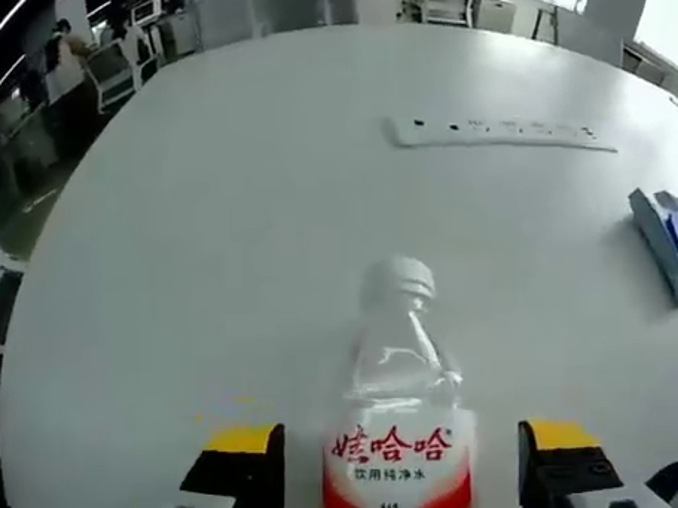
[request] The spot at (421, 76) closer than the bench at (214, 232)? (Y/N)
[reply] N.
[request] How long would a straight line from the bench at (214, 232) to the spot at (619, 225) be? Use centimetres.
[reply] About 32.4 cm.
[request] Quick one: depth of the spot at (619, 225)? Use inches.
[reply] About 7.4 in.
